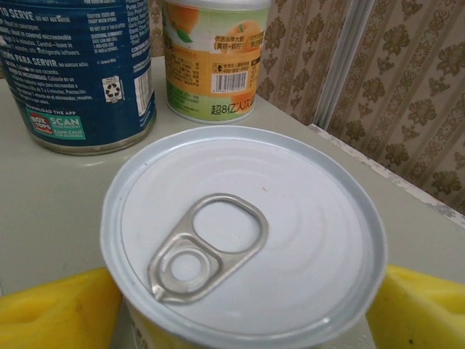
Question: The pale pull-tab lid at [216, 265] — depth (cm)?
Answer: 7.0

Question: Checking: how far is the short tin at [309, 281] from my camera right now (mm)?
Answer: 69

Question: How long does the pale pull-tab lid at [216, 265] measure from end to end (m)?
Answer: 0.035

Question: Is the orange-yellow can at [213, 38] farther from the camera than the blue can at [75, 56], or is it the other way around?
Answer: orange-yellow can

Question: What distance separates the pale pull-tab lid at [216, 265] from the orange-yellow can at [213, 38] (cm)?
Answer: 15.1

